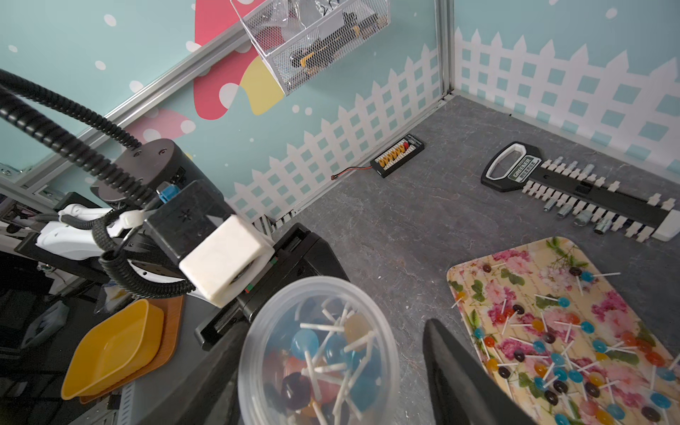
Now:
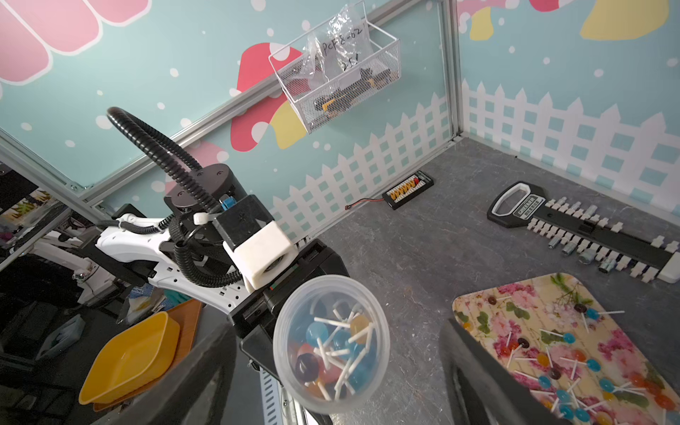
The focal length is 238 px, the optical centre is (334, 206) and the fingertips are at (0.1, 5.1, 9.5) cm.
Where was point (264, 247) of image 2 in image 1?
[223, 254]
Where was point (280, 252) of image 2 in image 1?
[248, 258]
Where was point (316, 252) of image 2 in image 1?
[298, 239]
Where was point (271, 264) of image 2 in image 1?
[238, 273]
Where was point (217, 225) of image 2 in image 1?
[150, 229]
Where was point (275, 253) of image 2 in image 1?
[240, 262]
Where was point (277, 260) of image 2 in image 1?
[246, 267]
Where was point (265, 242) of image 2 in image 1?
[224, 248]
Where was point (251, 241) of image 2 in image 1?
[204, 248]
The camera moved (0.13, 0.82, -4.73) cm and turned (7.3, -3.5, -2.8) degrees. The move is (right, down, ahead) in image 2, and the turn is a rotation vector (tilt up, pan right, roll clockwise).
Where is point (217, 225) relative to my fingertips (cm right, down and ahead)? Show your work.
Match in image 1: (150, 229)
Lens distortion: small
With the camera's turn undone = (150, 229) rotated by (-7.3, 3.5, 2.8) degrees = (168, 250)
Shift in x = 168 - 217 = -49 px
Pixels from centre = 168 - 334 = -166 px
Depth = (focal length * move right - pixels from centre * move ahead) / shift = (238 * 0.13 - (-166) * (-4.73)) / (-49) = (30.94 - 785.18) / (-49) = -754.24 / (-49) = 15.4 cm
Right of the camera = (x - centre x) * depth / focal length = (217 - 334) * 15.4 / 238 = -7.6 cm
Down from the camera = (y - centre y) * depth / focal length = (225 - 206) * 15.4 / 238 = 1.2 cm
Offset = (right, down, depth) - fingertips = (-7.6, 1.2, 15.4) - (0.1, 5.1, 9.5) = (-7.7, -3.9, 5.9) cm
Between the fingers? no
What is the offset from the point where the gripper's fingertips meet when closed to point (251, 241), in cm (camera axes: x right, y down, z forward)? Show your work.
Match in image 1: (204, 248)
Lens distortion: small
With the camera's turn undone = (204, 248) rotated by (-7.3, 3.5, 2.8) degrees = (216, 272)
Shift in x = 216 - 251 = -35 px
Pixels from centre = 216 - 334 = -118 px
Depth = (focal length * move right - pixels from centre * move ahead) / shift = (238 * 0.13 - (-118) * (-4.73)) / (-35) = (30.94 - 558.14) / (-35) = -527.2 / (-35) = 15.1 cm
Right of the camera = (x - centre x) * depth / focal length = (251 - 334) * 15.1 / 238 = -5.3 cm
Down from the camera = (y - centre y) * depth / focal length = (241 - 206) * 15.1 / 238 = 2.2 cm
Offset = (right, down, depth) - fingertips = (-5.3, 2.2, 15.1) - (0.1, 5.1, 9.5) = (-5.4, -2.9, 5.6) cm
Between the fingers? no
